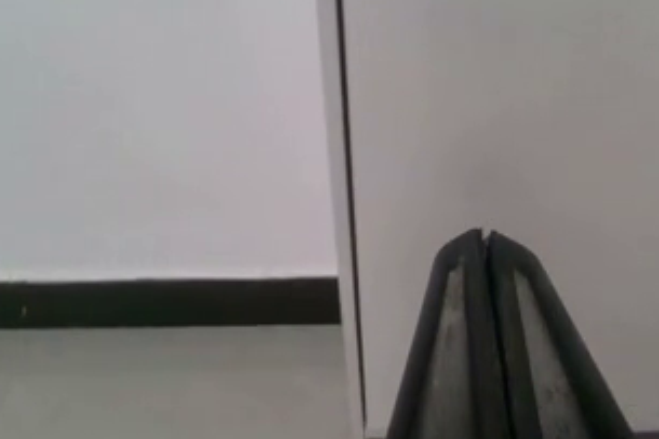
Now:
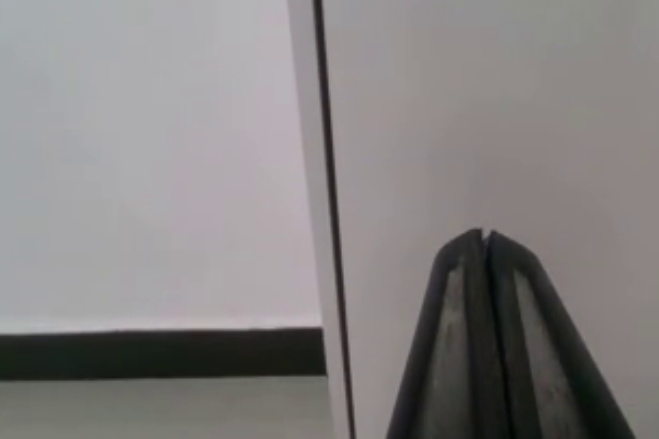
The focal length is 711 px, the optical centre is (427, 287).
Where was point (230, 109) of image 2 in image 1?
[249, 66]
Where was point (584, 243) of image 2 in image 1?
[564, 155]
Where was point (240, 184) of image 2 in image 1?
[257, 138]
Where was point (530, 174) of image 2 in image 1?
[517, 90]
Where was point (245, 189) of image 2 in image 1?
[261, 142]
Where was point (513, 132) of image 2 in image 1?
[503, 53]
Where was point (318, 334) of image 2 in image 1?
[326, 282]
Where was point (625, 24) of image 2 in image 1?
out of view
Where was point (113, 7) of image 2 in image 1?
out of view
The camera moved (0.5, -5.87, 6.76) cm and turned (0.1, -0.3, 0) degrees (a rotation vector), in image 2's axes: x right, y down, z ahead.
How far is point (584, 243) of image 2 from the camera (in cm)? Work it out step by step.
In image 1: (564, 155)
Lens distortion: small
With the camera's turn undone = (564, 155) rotated by (-0.1, 0.3, 0) degrees = (568, 156)
Shift in y = 156 - 243 = -87 px
Pixels from centre = 156 - 287 = -131 px
Depth = (focal length * move down - pixels from centre * move ahead) / shift = (711 * (-5.87) - (-131) * 6.76) / (-87) = (-4173.57 - (-885.56)) / (-87) = -3288.01 / (-87) = 37.8 cm
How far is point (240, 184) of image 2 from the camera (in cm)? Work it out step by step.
In image 1: (257, 138)
Lens distortion: small
With the camera's turn undone = (257, 138) rotated by (-0.1, 0.3, 0) degrees = (261, 139)
Shift in y = 139 - 184 = -45 px
Pixels from centre = 139 - 287 = -148 px
Depth = (focal length * move down - pixels from centre * move ahead) / shift = (711 * (-5.87) - (-148) * 6.76) / (-45) = (-4173.57 - (-1000.48)) / (-45) = -3173.09 / (-45) = 70.5 cm
